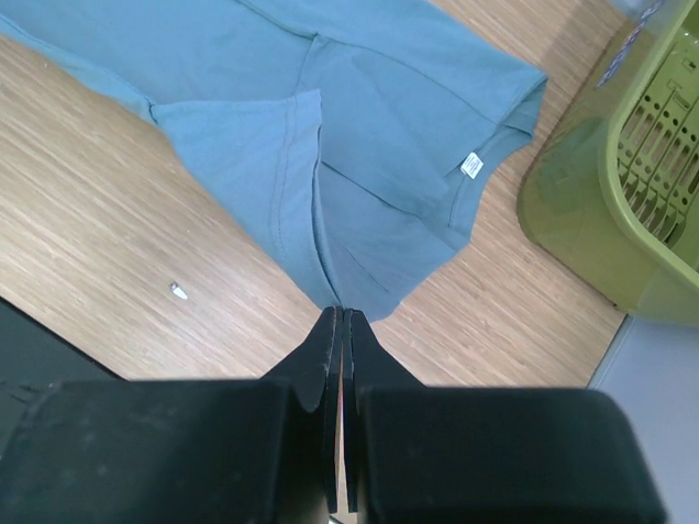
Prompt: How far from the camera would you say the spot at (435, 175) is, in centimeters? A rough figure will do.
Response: 46

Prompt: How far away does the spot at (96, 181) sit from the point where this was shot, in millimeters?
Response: 416

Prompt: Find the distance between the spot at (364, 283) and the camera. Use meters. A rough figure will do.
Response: 0.44

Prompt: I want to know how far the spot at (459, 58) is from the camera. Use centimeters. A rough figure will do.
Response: 48

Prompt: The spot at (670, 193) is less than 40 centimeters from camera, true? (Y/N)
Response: N.

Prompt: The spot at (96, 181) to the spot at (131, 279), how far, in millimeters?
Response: 101

